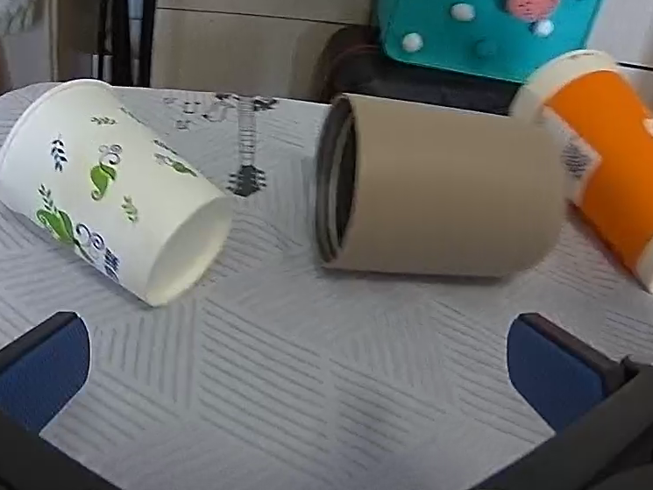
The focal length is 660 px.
the white cup @ (81, 165) broader than 30 mm
yes
What depth does the camera see the orange cup @ (635, 188) at? Answer in a sentence.
Its depth is about 309 mm.
Compute the real length of the white cup @ (81, 165). Tell me briefly.
Probably 99 mm.
